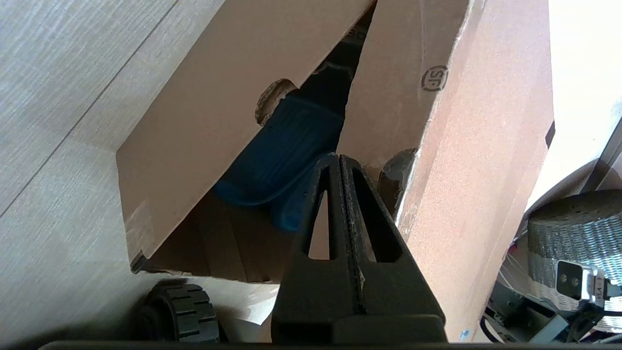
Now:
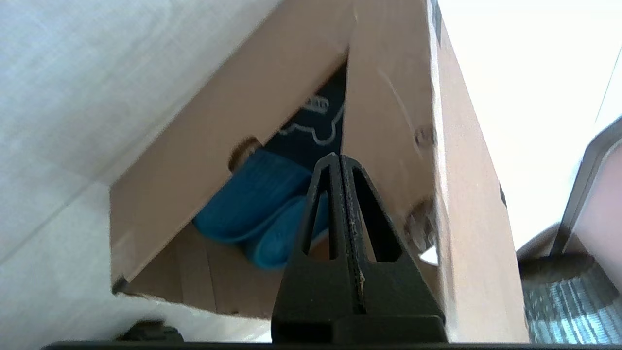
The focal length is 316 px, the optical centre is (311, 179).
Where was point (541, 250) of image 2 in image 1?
[572, 189]
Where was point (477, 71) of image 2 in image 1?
out of view
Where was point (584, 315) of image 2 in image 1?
[620, 253]
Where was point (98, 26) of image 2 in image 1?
out of view
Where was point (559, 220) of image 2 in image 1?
[597, 157]
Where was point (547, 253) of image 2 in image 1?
[577, 192]
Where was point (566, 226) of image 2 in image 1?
[605, 162]
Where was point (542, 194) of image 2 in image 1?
[587, 127]
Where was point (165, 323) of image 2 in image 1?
[188, 282]
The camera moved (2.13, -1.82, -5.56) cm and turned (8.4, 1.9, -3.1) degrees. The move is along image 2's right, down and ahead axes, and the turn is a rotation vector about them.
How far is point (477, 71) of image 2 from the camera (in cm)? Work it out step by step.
Match in image 1: out of view, so can't triangulate
Depth ≈ 42.5 cm
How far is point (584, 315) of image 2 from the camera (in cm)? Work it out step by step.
Match in image 1: (620, 253)
Lens distortion: small
With the camera's turn undone = (620, 253) rotated by (-8.4, -1.9, 3.1) degrees = (609, 318)
Disparity in x = 609 - 584 = 25 px
Pixels from centre = 609 - 311 = 298 px
Depth = (focal length · move right - pixels from centre · move ahead) / disparity = (316 · 2.13 - 298 · (-5.56)) / 25 = (673.08 - (-1656.88)) / 25 = 2329.96 / 25 = 93.2 cm
